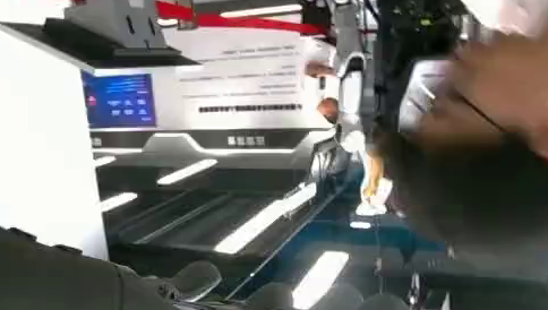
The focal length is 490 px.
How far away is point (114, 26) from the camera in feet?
4.11

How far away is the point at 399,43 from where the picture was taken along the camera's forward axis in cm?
191.4

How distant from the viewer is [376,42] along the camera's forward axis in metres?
1.94

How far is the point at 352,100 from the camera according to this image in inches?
75.35
